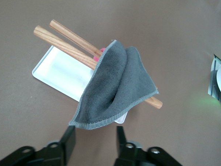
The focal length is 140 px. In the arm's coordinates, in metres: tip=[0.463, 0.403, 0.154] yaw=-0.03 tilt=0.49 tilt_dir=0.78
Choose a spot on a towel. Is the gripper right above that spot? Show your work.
Towel: at (114, 85)
Spot straight below the gripper: (75, 126)
Gap right in the image ≈ 0.028 m
Gap up in the image ≈ 0.060 m
Image right, in the arm's axes = (cos(yaw), sin(yaw)) = (cos(-0.03), sin(-0.03)) = (1.000, -0.030)
Image up, in the arm's axes = (-sin(yaw), cos(yaw)) = (0.030, 1.000)
Move = gap right · image right + gap up · image up = 0.028 · (1.000, -0.030) + 0.060 · (0.030, 1.000) = (0.030, 0.059) m
New position = tip + move = (0.463, 0.403) + (0.030, 0.059) = (0.493, 0.462) m
Distance to move = √(0.030² + 0.059²) = 0.066 m
Lined up (within 0.02 m)? 0.066 ≥ 0.02, so no
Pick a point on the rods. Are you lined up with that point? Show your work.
Rods: at (62, 43)
Spot straight below the gripper: (75, 126)
Gap right in the image ≈ -0.043 m
Gap up in the image ≈ 0.124 m
Image right, in the arm's axes = (cos(yaw), sin(yaw)) = (cos(-0.03), sin(-0.03)) = (1.000, -0.030)
Image up, in the arm's axes = (-sin(yaw), cos(yaw)) = (0.030, 1.000)
Move = gap right · image right + gap up · image up = -0.043 · (1.000, -0.030) + 0.124 · (0.030, 1.000) = (-0.039, 0.125) m
New position = tip + move = (0.463, 0.403) + (-0.039, 0.125) = (0.424, 0.528) m
Distance to move = √((-0.039)² + 0.125²) = 0.131 m
Lined up (within 0.02 m)? 0.131 ≥ 0.02, so no
